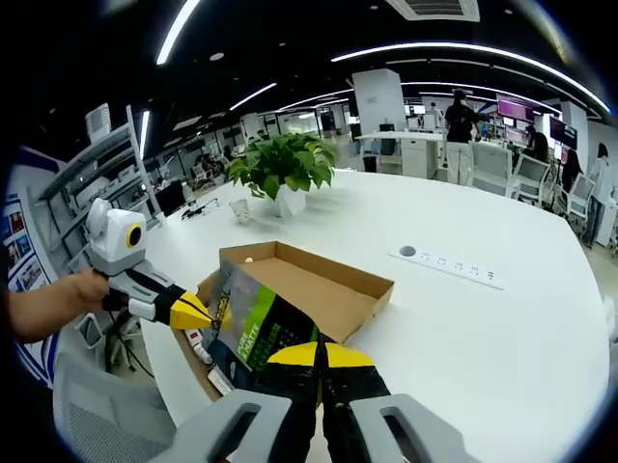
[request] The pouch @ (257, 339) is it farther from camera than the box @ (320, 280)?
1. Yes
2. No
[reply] 2
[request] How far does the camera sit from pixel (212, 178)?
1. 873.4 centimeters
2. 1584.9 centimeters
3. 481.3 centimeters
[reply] 3
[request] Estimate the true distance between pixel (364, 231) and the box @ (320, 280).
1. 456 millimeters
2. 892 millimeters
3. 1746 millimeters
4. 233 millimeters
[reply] 4
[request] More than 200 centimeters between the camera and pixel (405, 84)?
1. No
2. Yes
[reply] 2
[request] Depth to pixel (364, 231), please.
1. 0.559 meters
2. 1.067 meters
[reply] 1
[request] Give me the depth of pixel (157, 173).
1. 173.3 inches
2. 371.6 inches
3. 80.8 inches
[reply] 1
